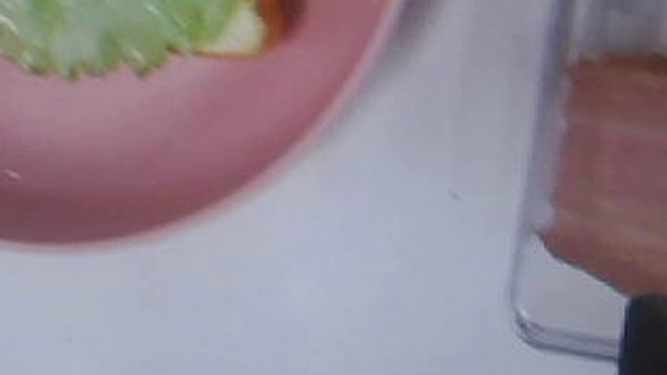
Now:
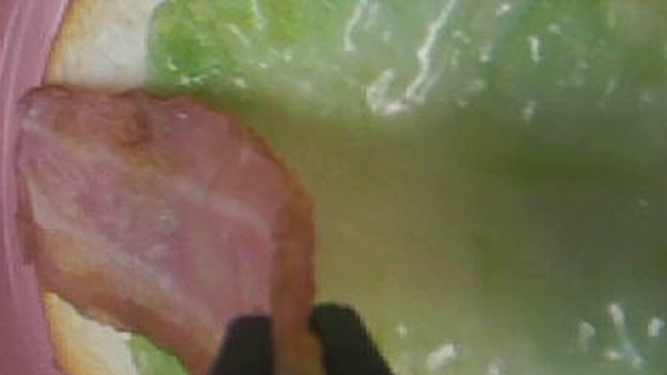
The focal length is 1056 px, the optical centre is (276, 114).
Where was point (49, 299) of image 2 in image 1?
out of view
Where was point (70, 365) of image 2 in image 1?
out of view
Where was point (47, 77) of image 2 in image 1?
out of view
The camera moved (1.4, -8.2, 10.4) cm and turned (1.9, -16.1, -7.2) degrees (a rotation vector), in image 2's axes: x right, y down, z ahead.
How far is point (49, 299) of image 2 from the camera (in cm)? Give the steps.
In image 1: out of view, so can't triangulate
Estimated depth ≈ 20.4 cm
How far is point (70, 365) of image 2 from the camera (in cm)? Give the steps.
In image 1: out of view, so can't triangulate
Estimated depth ≈ 20.5 cm
